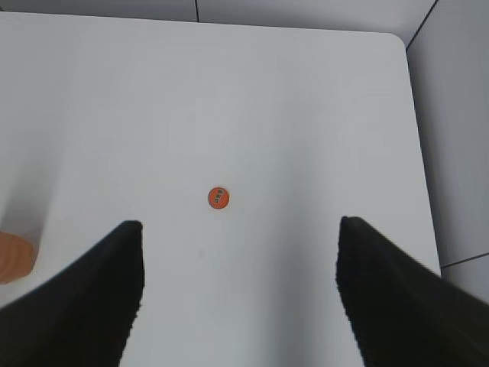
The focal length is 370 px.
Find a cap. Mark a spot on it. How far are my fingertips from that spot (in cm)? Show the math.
Where the fingertips would meet: pixel (242, 248), depth ≈ 12.1 cm
Cap: pixel (218, 199), depth ≈ 52.8 cm
Forward = object depth − fingertip depth = 52.8 − 12.1 = 40.7 cm
Right of the fingertips ≈ -3.9 cm
Down from the fingertips ≈ 1.6 cm
Distance = √(forward² + right² + down²) = √(40.7² + (-3.9)² + 1.6²) = 40.9 cm
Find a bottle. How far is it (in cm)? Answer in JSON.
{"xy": [14, 258], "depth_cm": 45.3}
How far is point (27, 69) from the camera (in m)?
0.612
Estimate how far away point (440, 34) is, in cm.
56.1
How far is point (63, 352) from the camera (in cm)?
6.9
